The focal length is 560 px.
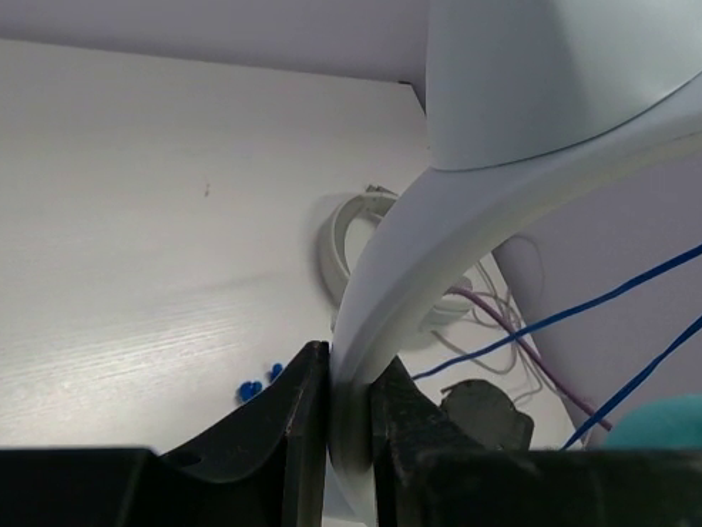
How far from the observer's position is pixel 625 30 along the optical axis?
7.8 centimetres

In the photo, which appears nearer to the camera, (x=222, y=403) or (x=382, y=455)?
(x=382, y=455)

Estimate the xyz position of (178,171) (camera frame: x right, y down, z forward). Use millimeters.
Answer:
(-193, -102, 637)

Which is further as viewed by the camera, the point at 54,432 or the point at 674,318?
the point at 674,318

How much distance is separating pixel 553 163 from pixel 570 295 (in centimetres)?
80.3

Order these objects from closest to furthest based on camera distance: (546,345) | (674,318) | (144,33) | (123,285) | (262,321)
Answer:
(123,285), (262,321), (144,33), (674,318), (546,345)

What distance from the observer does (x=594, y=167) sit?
81 millimetres

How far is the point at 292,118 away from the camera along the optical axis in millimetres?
780

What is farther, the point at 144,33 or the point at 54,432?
the point at 144,33

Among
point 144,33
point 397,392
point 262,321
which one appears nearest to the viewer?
point 397,392

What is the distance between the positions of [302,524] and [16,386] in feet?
1.491

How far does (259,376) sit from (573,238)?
1.664 feet

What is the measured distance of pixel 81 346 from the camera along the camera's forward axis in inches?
19.53

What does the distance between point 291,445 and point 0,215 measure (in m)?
0.527

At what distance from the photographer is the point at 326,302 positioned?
0.671 m

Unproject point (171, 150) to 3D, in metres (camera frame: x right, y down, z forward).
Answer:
(-0.202, -0.127, 0.644)

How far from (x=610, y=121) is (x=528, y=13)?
0.063ft

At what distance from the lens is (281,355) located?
1.979ft

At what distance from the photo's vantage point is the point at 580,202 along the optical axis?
2.608 feet

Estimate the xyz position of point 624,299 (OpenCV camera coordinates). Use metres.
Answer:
(0.384, 0.051, 0.764)

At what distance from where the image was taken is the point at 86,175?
1.879 feet

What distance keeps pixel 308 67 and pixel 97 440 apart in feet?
1.925

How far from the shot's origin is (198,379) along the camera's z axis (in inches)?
21.28
